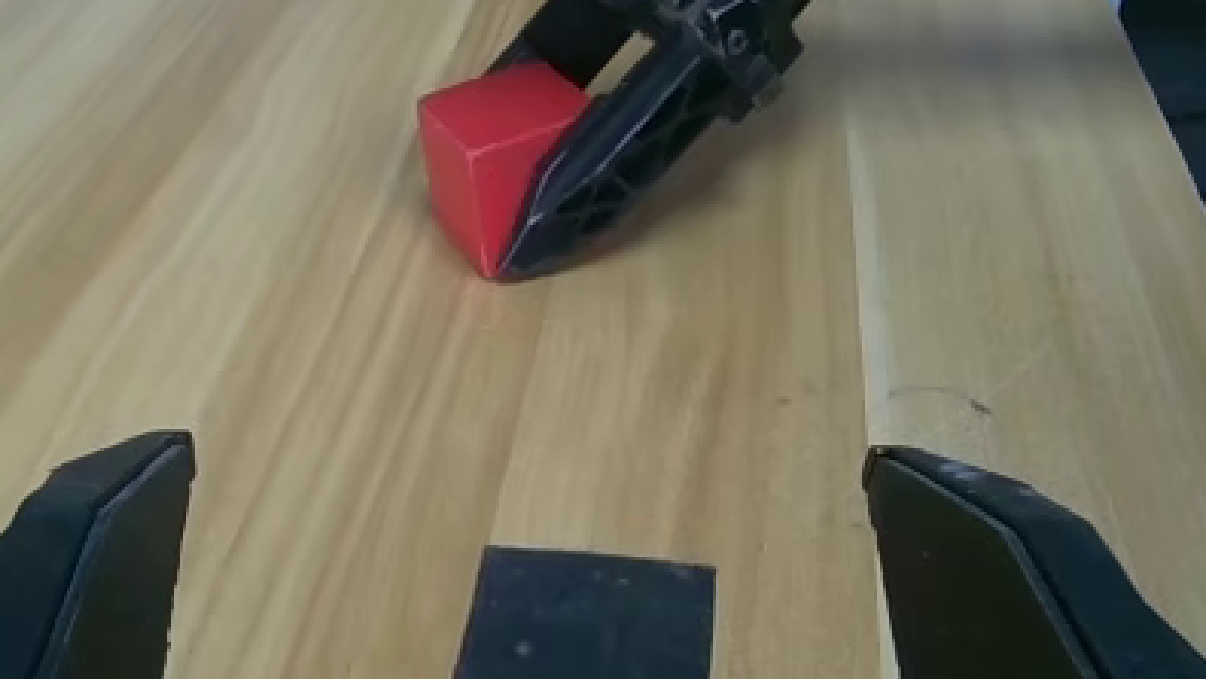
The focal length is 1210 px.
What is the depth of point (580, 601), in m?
0.26
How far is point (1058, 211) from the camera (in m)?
0.35
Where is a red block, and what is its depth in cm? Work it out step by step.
Location: (488, 126)
Edges: (440, 223), (525, 65)
Apparent span = √((525 - 440)² + (223 - 65)²) = 179 px
Real span ≈ 5.2 cm
Depth = focal length · real span / apparent span = 1210 · 5.2 / 179 = 35.2 cm
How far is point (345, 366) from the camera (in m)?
0.33
